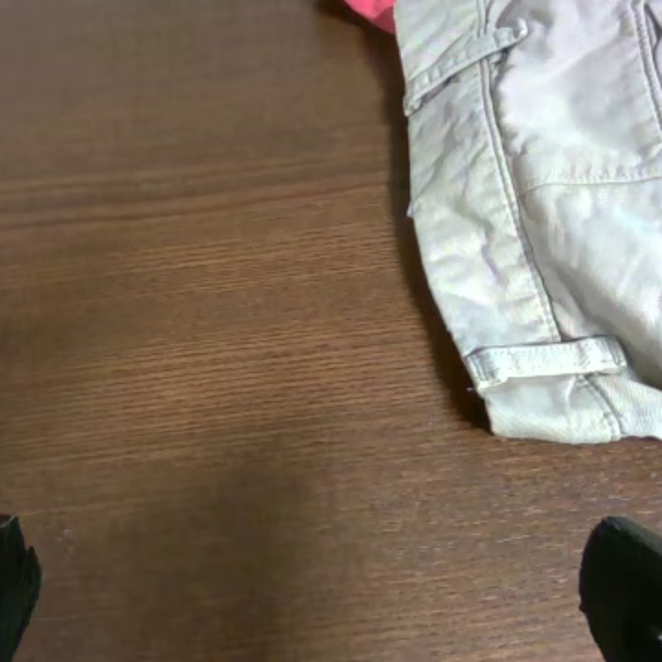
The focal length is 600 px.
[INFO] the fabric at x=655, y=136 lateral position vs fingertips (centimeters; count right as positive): +11.8
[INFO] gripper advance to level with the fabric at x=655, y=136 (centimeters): 13.9
